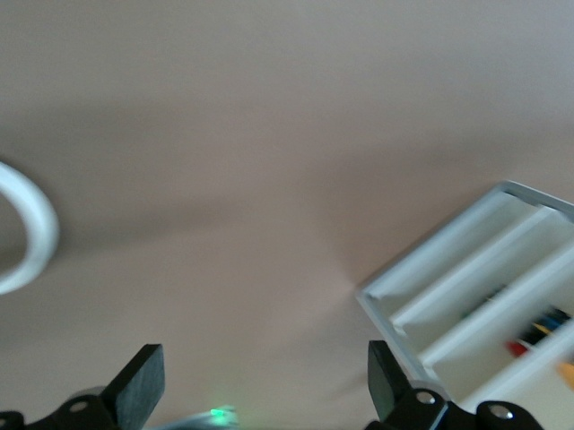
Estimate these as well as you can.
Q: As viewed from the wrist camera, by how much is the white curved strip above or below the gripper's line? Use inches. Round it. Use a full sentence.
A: The vertical component of the white curved strip's offset from the gripper axis, in the wrist image, is 2 in up.
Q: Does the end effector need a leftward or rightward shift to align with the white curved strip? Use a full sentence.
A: For alignment with the white curved strip, the direction of travel is left.
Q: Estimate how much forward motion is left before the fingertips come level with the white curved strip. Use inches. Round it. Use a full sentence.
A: To be level with the white curved strip, the gripper must still advance 8 in.
